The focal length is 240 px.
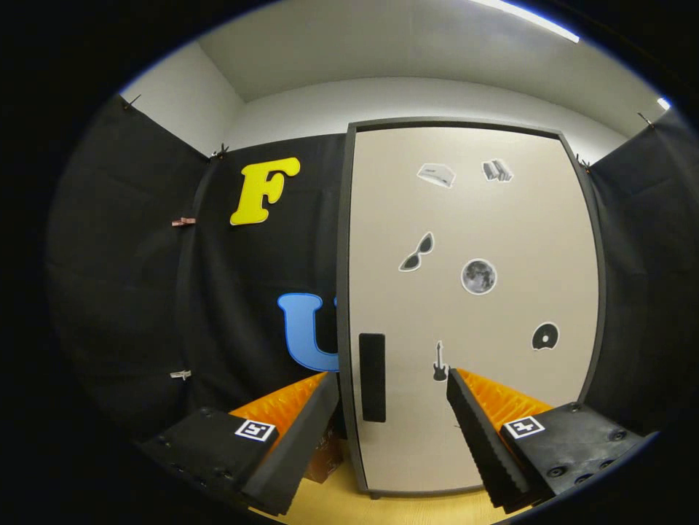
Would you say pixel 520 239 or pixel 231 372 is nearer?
pixel 520 239

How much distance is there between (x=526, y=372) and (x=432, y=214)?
0.889 feet

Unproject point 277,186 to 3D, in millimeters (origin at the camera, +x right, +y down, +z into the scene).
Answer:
(-315, -363, 929)

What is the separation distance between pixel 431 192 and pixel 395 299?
0.17 meters

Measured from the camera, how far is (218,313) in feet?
3.03

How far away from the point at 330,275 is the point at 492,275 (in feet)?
1.88

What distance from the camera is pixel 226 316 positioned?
0.90m

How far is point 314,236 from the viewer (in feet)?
2.71

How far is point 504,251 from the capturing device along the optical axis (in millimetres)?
249

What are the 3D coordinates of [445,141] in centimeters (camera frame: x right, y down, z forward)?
(13.6, -21.6, 29.8)

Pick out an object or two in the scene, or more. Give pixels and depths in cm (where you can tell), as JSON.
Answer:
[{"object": "tall cabinet", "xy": [475, 305], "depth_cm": 25.0}, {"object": "dark vertical handle", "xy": [373, 376], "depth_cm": 26.9}, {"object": "light wooden tabletop", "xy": [357, 507]}]

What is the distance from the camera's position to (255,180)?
38.49 inches

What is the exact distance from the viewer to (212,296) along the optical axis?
3.113 feet

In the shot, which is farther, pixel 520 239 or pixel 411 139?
pixel 411 139

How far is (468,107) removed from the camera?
985 mm

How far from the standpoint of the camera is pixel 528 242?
0.24m

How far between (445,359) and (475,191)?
25.4 cm
